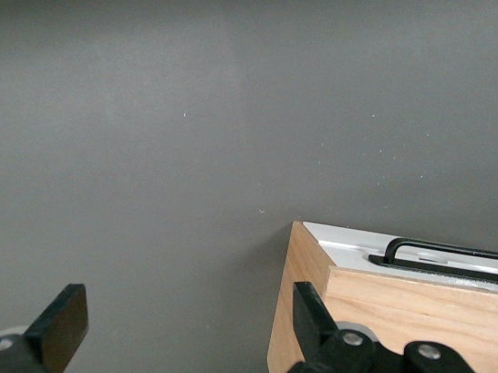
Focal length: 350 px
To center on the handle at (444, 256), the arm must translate right.
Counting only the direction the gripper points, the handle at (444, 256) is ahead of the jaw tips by 27 centimetres.
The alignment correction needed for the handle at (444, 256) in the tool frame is 30 centimetres to the right and 7 centimetres down.
